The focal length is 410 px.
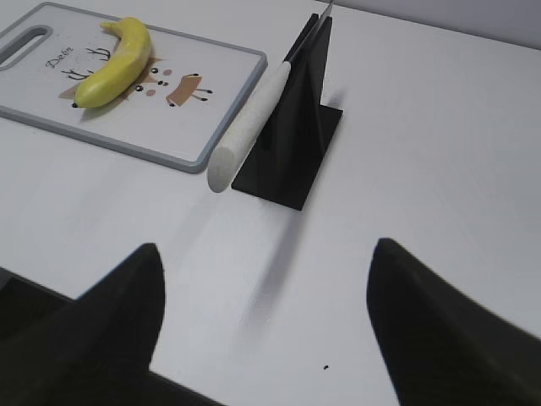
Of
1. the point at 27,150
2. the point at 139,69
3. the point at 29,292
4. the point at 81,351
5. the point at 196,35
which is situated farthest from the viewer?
the point at 196,35

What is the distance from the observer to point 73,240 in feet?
1.272

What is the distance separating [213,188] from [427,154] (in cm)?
29.0

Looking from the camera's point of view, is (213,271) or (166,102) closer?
(213,271)

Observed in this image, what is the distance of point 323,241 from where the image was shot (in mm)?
393

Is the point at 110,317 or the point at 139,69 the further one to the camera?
the point at 139,69

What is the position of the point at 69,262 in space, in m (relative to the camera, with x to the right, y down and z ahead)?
(-0.181, 0.067, 0.374)

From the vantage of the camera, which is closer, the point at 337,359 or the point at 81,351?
the point at 81,351

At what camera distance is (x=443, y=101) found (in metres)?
0.520

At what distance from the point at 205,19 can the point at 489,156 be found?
42.9 cm

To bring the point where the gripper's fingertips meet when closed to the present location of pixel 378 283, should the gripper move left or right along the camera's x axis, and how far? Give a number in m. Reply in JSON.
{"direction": "right", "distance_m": 0.030}

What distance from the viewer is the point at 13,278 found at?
36.9 centimetres

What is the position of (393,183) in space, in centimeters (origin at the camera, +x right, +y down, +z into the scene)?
(12.8, -0.4, 43.8)

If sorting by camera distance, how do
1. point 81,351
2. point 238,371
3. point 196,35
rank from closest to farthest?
point 81,351 < point 238,371 < point 196,35

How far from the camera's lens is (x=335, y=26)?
0.615m

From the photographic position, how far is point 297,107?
379mm

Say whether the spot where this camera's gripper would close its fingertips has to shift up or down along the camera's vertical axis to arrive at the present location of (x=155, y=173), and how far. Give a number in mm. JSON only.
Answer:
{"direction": "up", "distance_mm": 40}

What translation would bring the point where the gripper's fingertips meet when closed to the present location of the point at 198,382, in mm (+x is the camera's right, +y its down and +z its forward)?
(-55, 123, 196)

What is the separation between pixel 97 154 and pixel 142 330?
1.285ft

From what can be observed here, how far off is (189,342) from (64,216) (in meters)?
0.180

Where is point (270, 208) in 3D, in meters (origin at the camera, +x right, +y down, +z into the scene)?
(-0.001, 0.021, 0.415)

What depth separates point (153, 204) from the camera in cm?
41.4

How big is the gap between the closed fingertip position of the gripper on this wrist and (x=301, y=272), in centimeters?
25.9

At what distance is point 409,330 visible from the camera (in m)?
0.094

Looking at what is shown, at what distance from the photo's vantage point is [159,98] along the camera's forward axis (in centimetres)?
50.2

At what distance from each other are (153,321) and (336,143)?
0.387 meters

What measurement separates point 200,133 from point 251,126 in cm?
20.5
